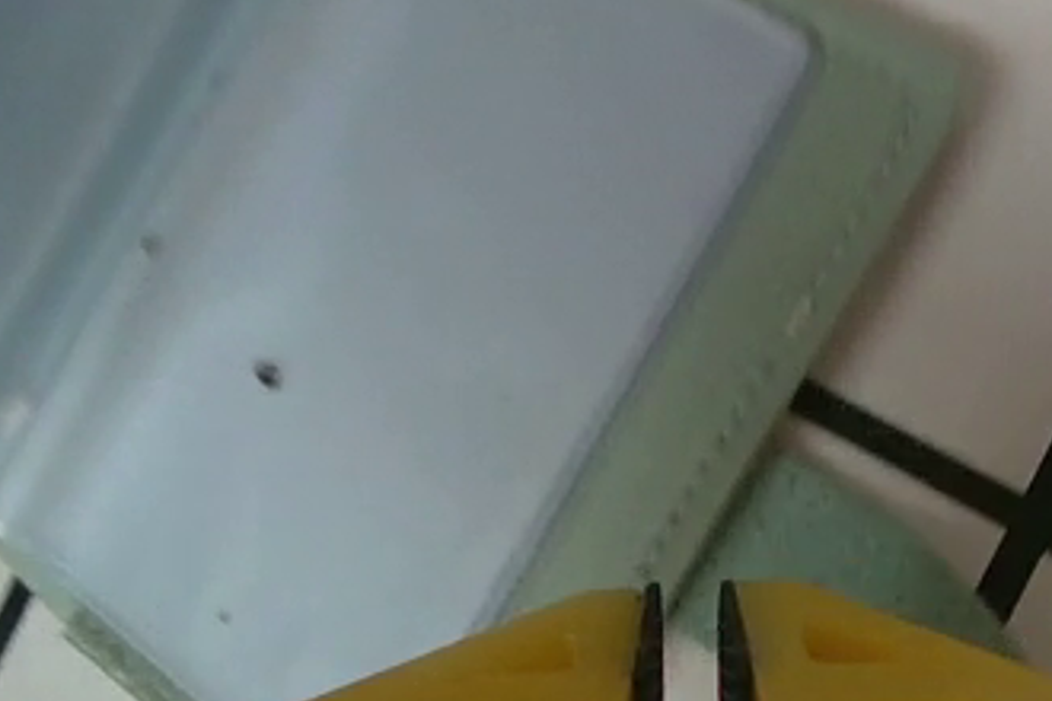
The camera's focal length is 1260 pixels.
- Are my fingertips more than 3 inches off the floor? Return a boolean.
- False.
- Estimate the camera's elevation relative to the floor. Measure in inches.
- The camera is at 5 inches.
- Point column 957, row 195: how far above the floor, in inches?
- Its height is 0 inches.
